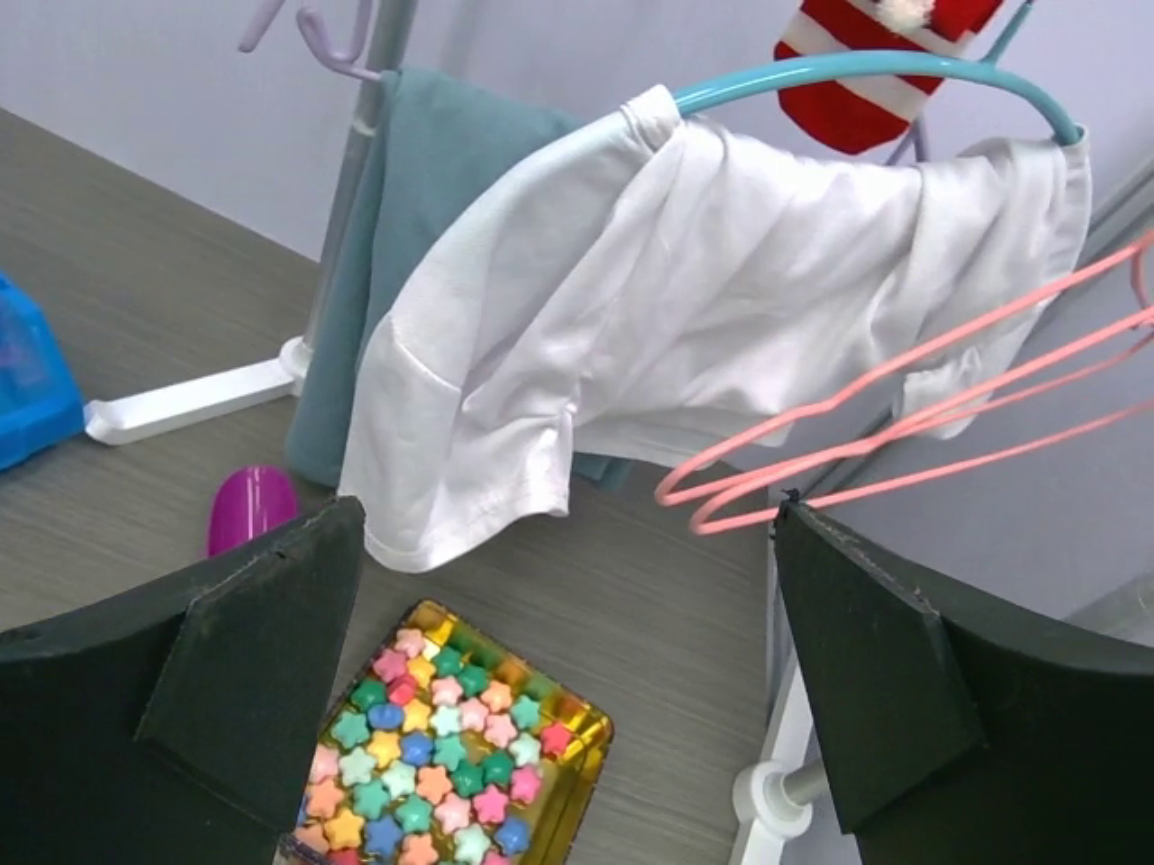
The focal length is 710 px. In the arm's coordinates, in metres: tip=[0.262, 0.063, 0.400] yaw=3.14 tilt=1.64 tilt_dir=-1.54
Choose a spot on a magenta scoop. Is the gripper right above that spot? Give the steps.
Magenta scoop: pixel (255, 500)
Where the gripper would land: below the image
Offset right in the image ≈ -0.102 m
Offset up in the image ≈ 0.216 m
Image right, in the arm's axes = (cos(yaw), sin(yaw)) = (cos(3.14), sin(3.14)) = (-1.000, 0.002)
Image up, in the arm's axes = (-sin(yaw), cos(yaw)) = (-0.002, -1.000)
Move = offset right × image right + offset up × image up = -0.102 × (-1.000, 0.002) + 0.216 × (-0.002, -1.000) = (0.102, -0.216) m
Target = tip + move = (0.262, 0.063) + (0.102, -0.216) = (0.364, -0.153) m
Length of the move = √(0.102² + (-0.216)²) = 0.239 m
Lined up (within 0.02 m)? 0.239 ≥ 0.02, so no
